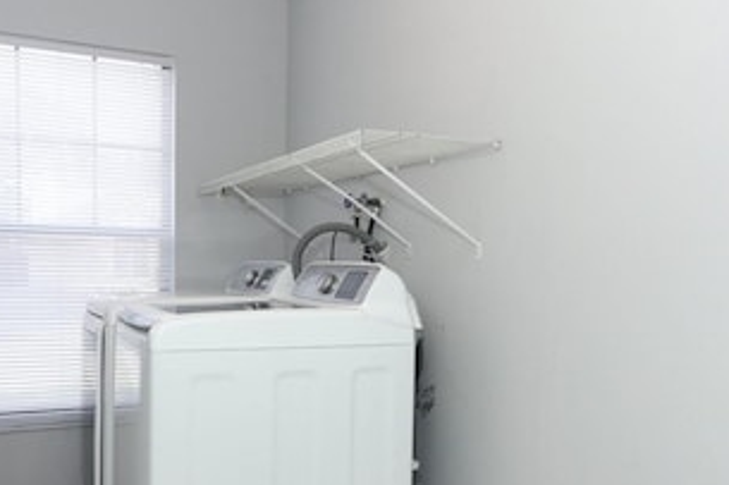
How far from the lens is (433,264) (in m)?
2.73

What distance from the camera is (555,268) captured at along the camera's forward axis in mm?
2107

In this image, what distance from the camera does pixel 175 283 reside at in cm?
396

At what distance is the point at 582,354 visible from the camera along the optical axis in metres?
2.00

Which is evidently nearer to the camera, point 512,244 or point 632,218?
point 632,218

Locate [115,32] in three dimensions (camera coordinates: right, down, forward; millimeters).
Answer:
(-1118, -946, 3866)

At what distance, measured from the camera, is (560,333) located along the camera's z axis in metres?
2.09

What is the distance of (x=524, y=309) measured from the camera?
224 cm

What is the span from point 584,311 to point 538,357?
24cm

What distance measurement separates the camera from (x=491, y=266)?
2.40 m

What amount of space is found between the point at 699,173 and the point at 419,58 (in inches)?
54.4

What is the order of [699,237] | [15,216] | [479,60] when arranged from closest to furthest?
[699,237]
[479,60]
[15,216]

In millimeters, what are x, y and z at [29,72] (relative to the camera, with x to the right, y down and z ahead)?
(-1458, -734, 3750)

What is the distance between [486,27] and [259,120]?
1.89 meters

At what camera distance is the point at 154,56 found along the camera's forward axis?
155 inches

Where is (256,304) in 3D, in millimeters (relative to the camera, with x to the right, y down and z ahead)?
(-392, 236, 3024)

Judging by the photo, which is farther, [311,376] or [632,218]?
[311,376]

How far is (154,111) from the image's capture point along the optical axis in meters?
3.97

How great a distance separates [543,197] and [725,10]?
0.68 metres

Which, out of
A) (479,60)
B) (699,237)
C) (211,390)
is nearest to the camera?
(699,237)

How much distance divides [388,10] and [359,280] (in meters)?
1.18

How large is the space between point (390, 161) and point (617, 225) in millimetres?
1088

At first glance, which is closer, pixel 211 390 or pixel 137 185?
pixel 211 390
